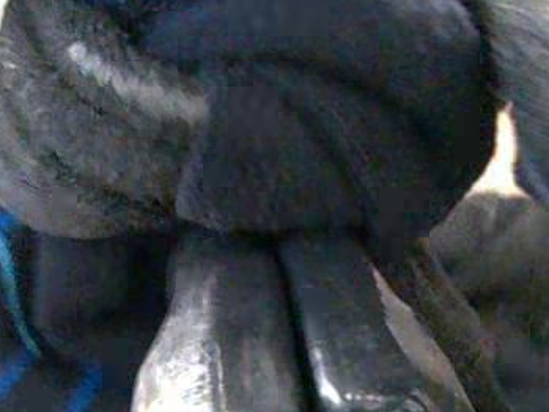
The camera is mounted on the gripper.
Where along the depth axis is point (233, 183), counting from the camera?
0.071 m

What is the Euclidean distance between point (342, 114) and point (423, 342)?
0.026 m

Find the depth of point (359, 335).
0.062 m

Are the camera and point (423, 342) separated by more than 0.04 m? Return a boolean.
true

